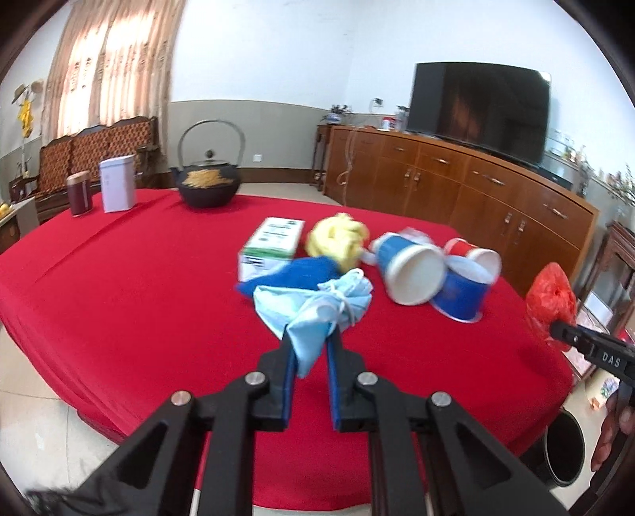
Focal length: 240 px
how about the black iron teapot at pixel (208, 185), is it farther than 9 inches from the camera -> yes
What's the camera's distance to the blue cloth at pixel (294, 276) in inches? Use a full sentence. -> The blue cloth at pixel (294, 276) lies at roughly 8.8 inches from the camera.
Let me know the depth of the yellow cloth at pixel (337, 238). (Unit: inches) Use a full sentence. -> The distance from the camera to the yellow cloth at pixel (337, 238) is 11.5 inches.
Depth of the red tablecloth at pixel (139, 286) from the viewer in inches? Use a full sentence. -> In camera coordinates, the red tablecloth at pixel (139, 286) has a depth of 9.1 inches.
